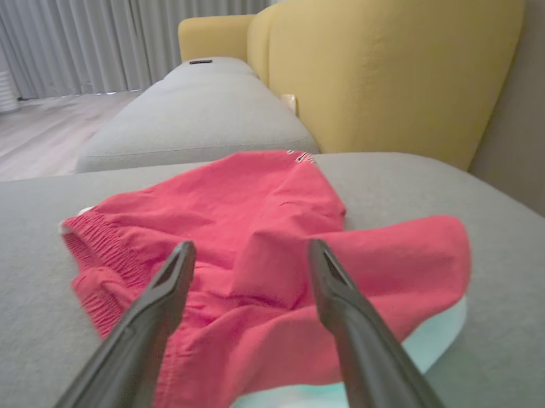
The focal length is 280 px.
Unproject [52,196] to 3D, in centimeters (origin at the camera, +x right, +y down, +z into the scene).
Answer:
(-26.3, -1.0, 31.1)

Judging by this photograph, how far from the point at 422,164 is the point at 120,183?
0.425 meters

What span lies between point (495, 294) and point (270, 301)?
169mm

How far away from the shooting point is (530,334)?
18.2 centimetres

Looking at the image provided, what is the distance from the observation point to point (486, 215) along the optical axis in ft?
0.990

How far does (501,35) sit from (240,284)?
25.24 inches

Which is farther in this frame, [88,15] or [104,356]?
[88,15]

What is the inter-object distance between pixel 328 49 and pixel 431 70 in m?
0.218

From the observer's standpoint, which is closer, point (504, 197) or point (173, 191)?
point (173, 191)

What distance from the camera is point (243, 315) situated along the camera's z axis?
148mm

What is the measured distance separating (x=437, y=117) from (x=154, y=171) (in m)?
0.531

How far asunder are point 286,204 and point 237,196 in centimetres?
7.7

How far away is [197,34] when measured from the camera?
2.505 metres

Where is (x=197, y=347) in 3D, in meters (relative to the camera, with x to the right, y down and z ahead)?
(-0.036, 0.069, 0.128)

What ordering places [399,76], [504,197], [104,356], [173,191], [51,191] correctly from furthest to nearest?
[399,76] > [504,197] > [51,191] > [173,191] > [104,356]

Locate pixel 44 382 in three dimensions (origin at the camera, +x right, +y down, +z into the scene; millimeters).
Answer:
(-127, 99, 134)

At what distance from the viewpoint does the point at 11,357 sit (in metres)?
0.143

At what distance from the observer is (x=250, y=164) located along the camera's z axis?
271 millimetres

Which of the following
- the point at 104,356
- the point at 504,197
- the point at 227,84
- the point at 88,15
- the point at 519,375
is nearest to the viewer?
the point at 104,356

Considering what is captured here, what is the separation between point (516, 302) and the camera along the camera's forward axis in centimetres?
20.2

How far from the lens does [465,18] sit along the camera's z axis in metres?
0.496

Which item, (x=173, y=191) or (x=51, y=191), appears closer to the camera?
(x=173, y=191)

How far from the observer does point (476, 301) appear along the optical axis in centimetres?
20.1
